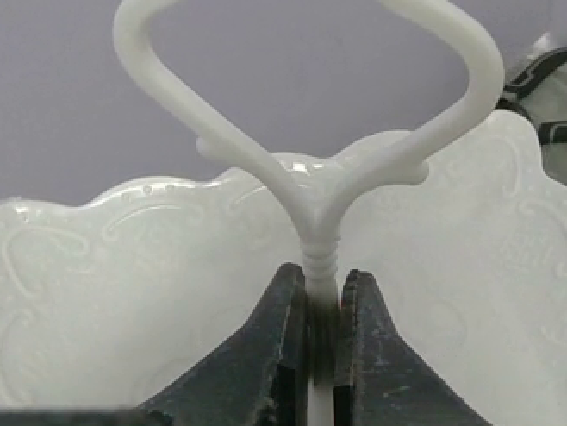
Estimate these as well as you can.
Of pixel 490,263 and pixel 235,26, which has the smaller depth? Pixel 490,263
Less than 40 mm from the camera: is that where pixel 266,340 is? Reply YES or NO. NO
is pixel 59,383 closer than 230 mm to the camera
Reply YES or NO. YES
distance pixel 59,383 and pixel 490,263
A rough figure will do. 102 mm
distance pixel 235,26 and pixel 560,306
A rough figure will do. 274 mm
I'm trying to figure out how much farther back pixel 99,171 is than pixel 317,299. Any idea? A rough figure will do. 245 mm
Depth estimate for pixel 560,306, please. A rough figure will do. 166 mm
